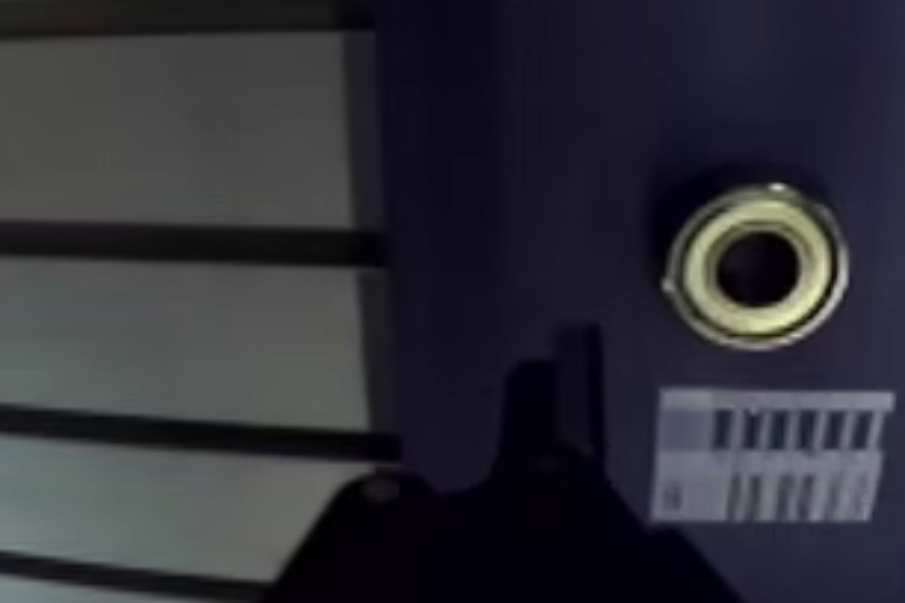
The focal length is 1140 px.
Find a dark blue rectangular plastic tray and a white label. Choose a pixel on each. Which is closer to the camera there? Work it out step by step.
Dark blue rectangular plastic tray: at (507, 42), depth ≈ 20.2 cm
White label: at (779, 456), depth ≈ 24.1 cm
Comparison: 20.2 < 24.1
Closer to the camera: dark blue rectangular plastic tray
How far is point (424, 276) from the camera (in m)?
0.21
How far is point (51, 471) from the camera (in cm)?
25.9
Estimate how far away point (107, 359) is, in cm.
24.3
